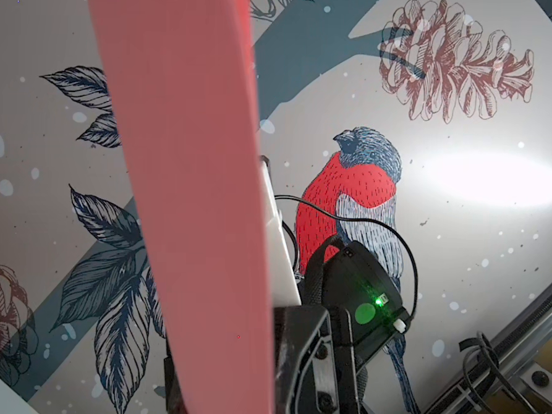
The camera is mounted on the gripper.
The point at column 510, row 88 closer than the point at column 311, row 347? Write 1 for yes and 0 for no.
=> 0
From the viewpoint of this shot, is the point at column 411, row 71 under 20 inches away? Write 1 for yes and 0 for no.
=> 0
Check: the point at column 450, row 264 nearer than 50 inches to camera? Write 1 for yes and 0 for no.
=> 1
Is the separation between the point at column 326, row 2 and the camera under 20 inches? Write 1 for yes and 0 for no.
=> 0
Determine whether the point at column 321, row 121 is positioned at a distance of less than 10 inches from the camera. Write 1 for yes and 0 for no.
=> 0
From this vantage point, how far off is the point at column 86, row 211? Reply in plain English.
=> I'd estimate 24.9 inches.
